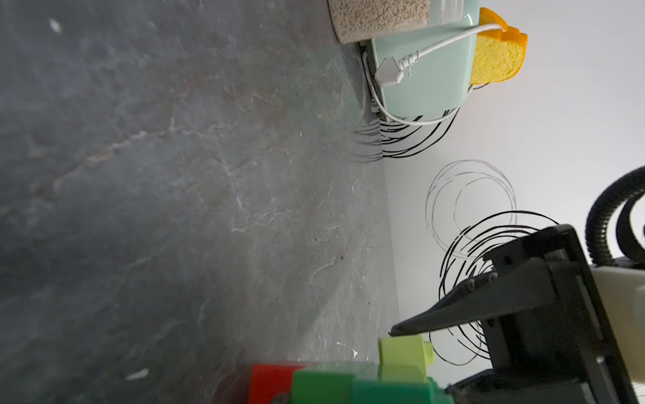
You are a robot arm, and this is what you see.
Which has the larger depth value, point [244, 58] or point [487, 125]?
Point [487, 125]

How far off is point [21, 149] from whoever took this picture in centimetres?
6.6cm

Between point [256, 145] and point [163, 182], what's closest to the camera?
Point [163, 182]

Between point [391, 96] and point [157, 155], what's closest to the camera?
Point [157, 155]

